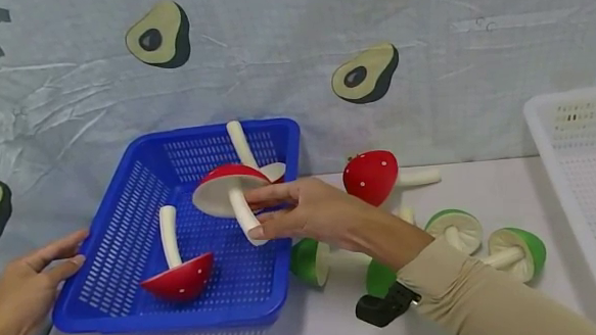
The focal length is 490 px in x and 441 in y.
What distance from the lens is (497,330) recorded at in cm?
37.9

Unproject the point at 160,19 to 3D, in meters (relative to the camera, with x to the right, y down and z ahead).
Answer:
(-0.166, -0.200, 0.610)

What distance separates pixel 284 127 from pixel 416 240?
31.9cm

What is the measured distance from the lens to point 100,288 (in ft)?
1.994

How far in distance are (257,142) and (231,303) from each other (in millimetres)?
255

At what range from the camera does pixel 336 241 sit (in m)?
0.490

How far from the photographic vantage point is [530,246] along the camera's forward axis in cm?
53.7

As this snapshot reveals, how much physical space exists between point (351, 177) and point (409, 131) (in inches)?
4.88

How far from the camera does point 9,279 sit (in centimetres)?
53.5

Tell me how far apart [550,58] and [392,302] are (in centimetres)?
40.8

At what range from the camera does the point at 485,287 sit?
1.286ft

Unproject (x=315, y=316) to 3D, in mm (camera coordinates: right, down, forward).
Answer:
(23, 204, 597)

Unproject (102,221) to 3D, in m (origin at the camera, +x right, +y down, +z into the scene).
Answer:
(-0.249, 0.077, 0.643)

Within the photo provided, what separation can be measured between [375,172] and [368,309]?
9.62 inches

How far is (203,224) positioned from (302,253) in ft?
0.617

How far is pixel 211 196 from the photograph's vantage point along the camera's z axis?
595 millimetres

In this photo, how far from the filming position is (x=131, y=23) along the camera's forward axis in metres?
0.612

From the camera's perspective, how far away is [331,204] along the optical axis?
48.1cm
